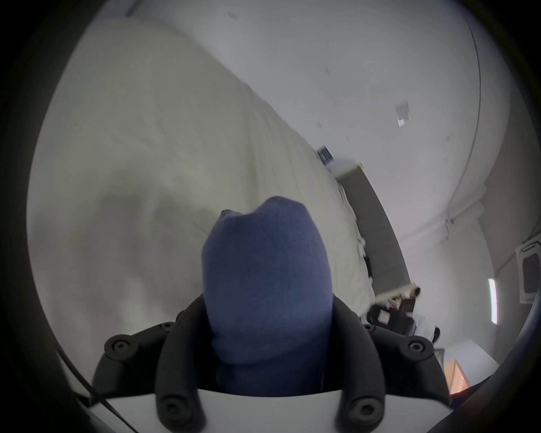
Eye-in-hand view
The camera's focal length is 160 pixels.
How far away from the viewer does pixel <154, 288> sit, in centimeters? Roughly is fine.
About 12 cm from the camera.
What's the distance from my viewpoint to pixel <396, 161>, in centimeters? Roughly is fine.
Estimated at 144 cm.
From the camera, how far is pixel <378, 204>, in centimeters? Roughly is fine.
115 cm from the camera.
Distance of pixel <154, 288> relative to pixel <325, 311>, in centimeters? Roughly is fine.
Estimated: 15 cm.
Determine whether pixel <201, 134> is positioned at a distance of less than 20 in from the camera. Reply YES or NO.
YES
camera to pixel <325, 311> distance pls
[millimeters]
65 mm, roughly.
